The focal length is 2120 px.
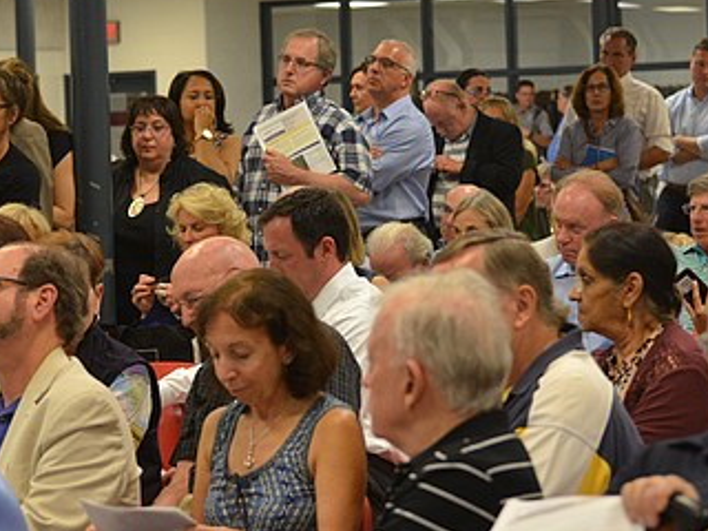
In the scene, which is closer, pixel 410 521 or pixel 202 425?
pixel 410 521

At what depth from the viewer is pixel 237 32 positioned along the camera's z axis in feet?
87.6

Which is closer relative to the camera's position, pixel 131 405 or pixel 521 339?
pixel 521 339

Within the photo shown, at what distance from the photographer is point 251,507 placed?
437 cm

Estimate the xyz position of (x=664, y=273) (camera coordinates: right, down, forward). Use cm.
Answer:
(71, 2, 486)

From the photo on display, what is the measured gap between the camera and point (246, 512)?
4.37m

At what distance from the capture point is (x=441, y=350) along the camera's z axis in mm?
3251

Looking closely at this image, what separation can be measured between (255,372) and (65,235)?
233 centimetres

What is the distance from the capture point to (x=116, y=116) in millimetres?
25640

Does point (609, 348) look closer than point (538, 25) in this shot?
Yes

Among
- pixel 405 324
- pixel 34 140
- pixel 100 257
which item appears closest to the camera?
pixel 405 324

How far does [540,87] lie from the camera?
2638 cm

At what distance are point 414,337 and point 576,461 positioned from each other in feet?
2.01

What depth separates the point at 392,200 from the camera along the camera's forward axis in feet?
31.3

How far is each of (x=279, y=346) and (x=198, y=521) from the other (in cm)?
44

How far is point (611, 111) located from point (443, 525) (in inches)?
352

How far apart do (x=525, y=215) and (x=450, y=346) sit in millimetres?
7808

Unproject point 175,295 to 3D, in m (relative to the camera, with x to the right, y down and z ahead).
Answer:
(-0.49, 0.08, 5.80)

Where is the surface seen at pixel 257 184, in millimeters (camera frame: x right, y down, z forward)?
(-396, -333, 8741)

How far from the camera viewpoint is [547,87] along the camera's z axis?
26.3 metres

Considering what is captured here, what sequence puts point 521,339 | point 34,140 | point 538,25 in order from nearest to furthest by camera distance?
1. point 521,339
2. point 34,140
3. point 538,25

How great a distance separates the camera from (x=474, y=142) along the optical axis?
1081 centimetres

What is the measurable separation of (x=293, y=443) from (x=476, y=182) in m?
6.45
